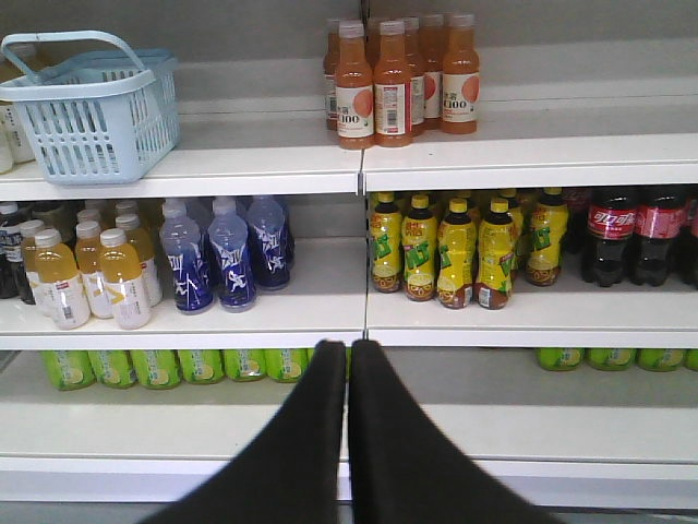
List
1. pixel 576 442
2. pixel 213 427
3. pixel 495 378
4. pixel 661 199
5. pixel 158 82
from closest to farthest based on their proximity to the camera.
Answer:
1. pixel 158 82
2. pixel 661 199
3. pixel 576 442
4. pixel 213 427
5. pixel 495 378

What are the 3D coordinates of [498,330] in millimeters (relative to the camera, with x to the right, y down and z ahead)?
(263, 149, 940)

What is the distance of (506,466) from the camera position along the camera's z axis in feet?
3.308

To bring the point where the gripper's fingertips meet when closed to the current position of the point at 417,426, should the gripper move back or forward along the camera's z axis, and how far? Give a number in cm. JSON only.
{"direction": "back", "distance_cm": 3.8}

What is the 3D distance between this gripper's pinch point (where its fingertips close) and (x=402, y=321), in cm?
87.5

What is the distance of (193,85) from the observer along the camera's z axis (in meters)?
1.138

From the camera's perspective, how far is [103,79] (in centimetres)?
98.4

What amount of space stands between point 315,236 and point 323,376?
119.8 centimetres

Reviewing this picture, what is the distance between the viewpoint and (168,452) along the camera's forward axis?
42.15 inches

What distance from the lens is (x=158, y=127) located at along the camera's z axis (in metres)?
0.898

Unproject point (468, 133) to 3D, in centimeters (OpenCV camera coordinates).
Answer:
(21.8, -20.1, 97.8)

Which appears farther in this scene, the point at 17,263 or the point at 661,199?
the point at 17,263

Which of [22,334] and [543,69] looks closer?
[22,334]

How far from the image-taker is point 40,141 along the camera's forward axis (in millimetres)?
795

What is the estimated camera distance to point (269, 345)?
98.7 cm

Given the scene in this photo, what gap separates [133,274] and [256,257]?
230mm

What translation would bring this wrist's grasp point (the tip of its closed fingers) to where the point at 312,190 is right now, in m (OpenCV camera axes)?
(-0.055, -0.115, 0.726)

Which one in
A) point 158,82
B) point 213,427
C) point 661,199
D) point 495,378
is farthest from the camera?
point 495,378

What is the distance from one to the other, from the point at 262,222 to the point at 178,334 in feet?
0.848

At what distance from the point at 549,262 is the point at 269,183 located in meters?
0.554

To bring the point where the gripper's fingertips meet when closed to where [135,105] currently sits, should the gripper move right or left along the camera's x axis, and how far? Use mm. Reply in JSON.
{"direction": "left", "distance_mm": 314}

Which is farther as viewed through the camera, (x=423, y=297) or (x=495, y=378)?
(x=495, y=378)

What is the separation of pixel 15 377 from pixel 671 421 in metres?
1.443

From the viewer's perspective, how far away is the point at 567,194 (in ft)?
3.354

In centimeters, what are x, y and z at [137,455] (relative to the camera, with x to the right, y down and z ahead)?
(-41.2, 41.6, 106.9)

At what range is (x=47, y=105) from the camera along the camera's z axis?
30.02 inches
